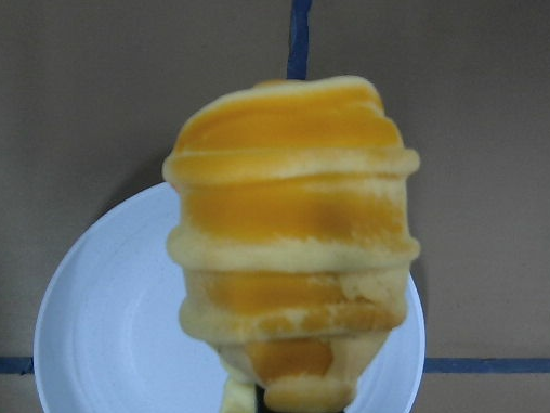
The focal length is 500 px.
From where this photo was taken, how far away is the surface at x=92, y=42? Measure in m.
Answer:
0.240 m
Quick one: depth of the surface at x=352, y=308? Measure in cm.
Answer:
11.7 cm
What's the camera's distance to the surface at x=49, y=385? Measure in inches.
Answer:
9.8 in
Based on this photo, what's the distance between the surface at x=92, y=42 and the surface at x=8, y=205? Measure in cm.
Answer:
9.2 cm
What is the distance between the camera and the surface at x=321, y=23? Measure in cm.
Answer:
25.2 cm
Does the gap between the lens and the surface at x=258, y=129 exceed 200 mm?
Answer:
no
